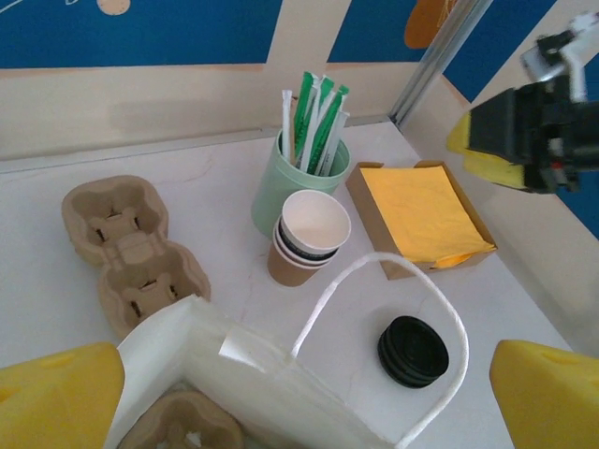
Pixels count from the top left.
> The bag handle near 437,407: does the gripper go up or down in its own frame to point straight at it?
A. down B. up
A
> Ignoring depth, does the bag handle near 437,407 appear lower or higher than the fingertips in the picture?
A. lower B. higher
A
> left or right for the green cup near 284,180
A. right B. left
B
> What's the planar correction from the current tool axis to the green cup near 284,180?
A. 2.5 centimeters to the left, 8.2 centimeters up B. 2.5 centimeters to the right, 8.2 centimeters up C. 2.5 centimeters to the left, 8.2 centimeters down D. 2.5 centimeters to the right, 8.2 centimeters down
C
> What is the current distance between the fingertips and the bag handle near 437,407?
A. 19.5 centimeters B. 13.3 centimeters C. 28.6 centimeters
B
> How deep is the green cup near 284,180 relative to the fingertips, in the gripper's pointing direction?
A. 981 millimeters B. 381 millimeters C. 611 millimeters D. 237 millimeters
B
